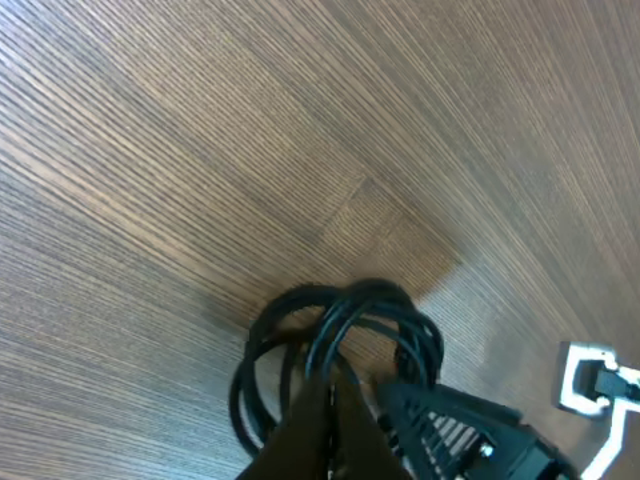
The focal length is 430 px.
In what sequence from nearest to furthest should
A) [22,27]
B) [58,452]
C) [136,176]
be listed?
[22,27], [136,176], [58,452]

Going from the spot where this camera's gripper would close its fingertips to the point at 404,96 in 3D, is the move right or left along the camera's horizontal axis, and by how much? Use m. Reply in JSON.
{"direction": "right", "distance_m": 0.044}

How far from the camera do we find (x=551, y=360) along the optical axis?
0.388 metres

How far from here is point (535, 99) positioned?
28.1cm

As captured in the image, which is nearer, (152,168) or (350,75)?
(152,168)

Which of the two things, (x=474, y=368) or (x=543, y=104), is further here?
(x=474, y=368)

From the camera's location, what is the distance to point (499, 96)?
0.266 meters

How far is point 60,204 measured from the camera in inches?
7.08

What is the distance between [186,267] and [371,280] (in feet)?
0.362

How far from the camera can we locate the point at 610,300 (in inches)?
15.91

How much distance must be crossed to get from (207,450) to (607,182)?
35.8 cm

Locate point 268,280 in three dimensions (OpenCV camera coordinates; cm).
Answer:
(-2.7, 2.2, 23.3)

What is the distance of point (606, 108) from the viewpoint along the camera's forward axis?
0.316 m

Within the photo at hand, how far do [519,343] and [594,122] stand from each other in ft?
0.605

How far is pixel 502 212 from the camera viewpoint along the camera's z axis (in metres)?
0.299

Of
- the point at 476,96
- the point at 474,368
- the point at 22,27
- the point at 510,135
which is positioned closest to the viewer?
the point at 22,27

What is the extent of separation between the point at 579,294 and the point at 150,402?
35.5 centimetres

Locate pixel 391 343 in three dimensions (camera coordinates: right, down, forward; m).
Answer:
(0.048, 0.069, 0.288)

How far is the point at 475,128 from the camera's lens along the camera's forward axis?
0.870 ft

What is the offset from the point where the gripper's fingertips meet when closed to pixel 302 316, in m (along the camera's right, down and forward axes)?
(-0.013, 0.010, 0.153)

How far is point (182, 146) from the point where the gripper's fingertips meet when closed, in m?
0.140

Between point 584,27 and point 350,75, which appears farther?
point 584,27

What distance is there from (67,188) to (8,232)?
0.028 meters

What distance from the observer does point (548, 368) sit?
39.0 centimetres

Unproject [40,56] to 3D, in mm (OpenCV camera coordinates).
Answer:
(-103, -68, 163)

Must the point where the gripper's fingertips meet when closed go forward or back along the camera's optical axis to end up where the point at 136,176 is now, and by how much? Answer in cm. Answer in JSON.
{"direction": "forward", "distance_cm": 9.4}

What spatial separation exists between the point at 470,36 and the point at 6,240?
251mm
